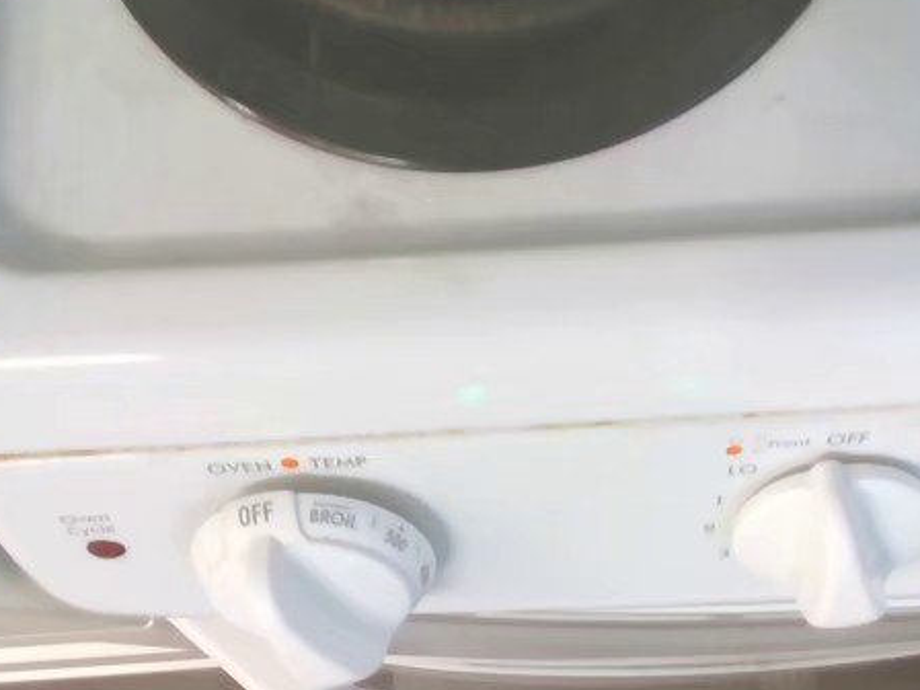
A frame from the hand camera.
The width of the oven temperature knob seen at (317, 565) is 5.4 centimetres.
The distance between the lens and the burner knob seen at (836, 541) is 29.0 centimetres.
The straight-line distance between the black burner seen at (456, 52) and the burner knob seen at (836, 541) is 14.1 centimetres.
